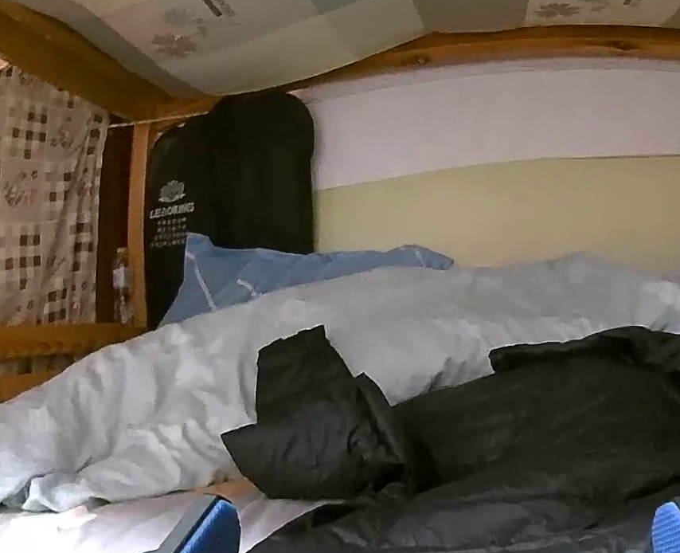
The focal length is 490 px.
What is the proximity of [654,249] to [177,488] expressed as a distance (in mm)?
1063

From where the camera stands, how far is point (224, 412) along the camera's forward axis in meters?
0.625

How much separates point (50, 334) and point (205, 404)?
593 mm

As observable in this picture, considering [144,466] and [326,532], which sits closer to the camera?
[326,532]

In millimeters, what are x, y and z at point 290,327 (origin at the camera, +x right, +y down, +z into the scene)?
(-77, 77, 747)

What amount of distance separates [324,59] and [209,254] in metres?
0.544

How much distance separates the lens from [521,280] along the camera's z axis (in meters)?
0.853

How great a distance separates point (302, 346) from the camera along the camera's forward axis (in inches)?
26.55

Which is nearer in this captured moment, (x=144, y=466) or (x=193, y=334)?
(x=144, y=466)

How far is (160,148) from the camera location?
4.287 feet

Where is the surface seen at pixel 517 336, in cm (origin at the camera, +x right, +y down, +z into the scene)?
(25.2, 8.3, 66.2)

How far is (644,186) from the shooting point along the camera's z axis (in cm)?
98.0

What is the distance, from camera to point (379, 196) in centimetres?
116.7

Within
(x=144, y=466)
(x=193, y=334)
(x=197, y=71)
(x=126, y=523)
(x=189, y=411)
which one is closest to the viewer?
(x=126, y=523)

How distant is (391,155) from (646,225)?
0.632 meters

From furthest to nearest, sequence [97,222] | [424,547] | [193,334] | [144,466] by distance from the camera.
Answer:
1. [97,222]
2. [193,334]
3. [144,466]
4. [424,547]

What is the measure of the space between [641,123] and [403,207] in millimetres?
629

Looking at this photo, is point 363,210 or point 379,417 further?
point 363,210

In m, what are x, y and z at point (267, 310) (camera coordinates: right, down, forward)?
(-0.118, 0.053, 0.793)

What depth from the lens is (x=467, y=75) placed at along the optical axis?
112.9 cm

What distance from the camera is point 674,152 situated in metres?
0.963

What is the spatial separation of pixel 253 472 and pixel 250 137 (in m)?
0.928

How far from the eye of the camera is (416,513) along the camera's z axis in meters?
0.355
